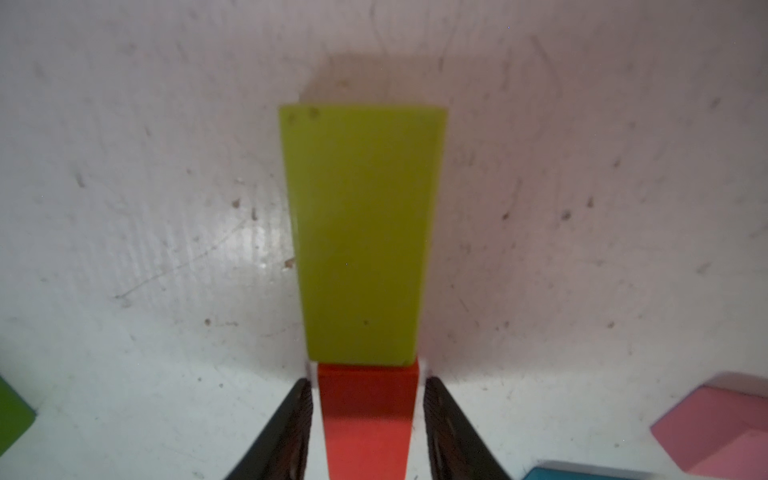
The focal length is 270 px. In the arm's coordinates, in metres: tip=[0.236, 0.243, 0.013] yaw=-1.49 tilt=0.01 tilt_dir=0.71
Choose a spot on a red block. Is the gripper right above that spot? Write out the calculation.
Red block: pixel (366, 395)
Spot straight below the gripper: (374, 392)
Offset right in the image ≈ -0.002 m
Offset up in the image ≈ 0.010 m
Image right, in the arm's axes = (cos(yaw), sin(yaw)) = (cos(-1.49), sin(-1.49)) = (0.081, -0.997)
Image up, in the arm's axes = (-sin(yaw), cos(yaw)) = (0.997, 0.081)
Move = offset right · image right + offset up · image up = -0.002 · (0.081, -0.997) + 0.010 · (0.997, 0.081) = (0.010, 0.003) m
Target = tip + move = (0.236, 0.243) + (0.010, 0.003) = (0.246, 0.246) m
Distance to move = √(0.010² + 0.003²) = 0.010 m
Lined up (within 0.02 m)? 0.010 < 0.02, so yes
